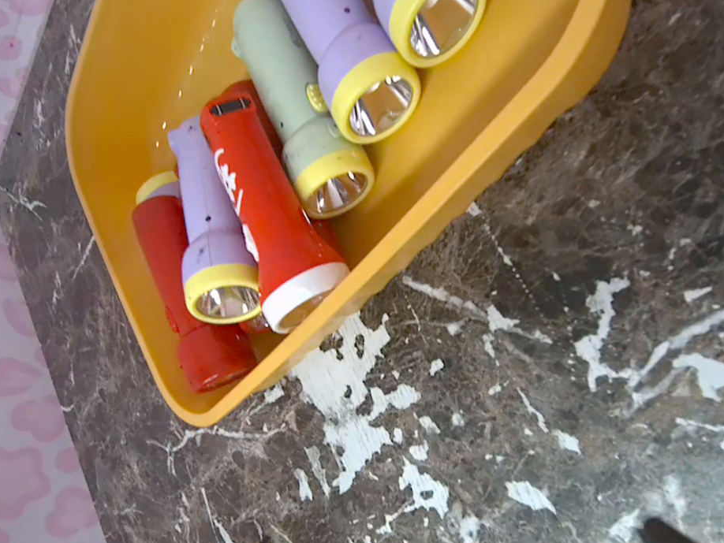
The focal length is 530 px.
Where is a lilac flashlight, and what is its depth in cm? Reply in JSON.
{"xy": [222, 295], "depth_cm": 31.1}
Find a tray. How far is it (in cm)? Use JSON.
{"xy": [158, 61], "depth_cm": 36.8}
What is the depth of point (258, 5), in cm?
30.1
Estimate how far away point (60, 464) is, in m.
0.683
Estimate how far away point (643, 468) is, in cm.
23.4
